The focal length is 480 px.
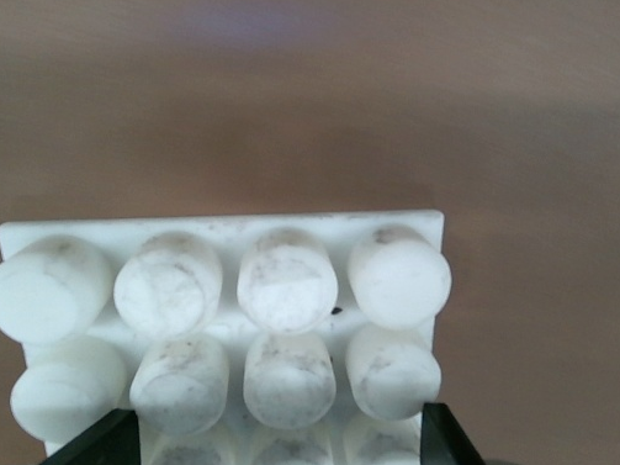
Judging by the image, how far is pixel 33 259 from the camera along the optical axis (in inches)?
4.74

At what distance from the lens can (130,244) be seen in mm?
135

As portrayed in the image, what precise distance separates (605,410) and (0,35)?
0.758ft

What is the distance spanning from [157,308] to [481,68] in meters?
0.111

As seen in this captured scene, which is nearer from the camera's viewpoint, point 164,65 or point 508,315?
point 164,65

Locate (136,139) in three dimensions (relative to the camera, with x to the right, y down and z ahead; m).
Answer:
(-0.048, -0.025, 0.131)

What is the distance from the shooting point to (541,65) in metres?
0.136

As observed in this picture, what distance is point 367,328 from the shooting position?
145 millimetres

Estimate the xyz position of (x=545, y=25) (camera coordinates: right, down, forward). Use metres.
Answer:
(0.066, -0.058, 0.133)

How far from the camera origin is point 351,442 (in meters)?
0.151

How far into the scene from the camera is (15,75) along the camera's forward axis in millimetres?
124

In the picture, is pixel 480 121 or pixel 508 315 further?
pixel 508 315

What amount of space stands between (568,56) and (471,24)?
0.103 feet

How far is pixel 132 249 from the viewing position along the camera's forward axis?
0.445 ft

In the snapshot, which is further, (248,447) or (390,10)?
(248,447)

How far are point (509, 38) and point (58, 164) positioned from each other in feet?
0.427

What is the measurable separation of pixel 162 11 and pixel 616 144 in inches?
5.44

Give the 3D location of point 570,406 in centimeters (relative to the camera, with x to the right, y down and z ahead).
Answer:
(9.7, 6.5, 17.6)

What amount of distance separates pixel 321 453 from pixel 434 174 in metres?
0.091

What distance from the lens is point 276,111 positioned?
13.3cm

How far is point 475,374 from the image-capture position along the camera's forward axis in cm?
16.7
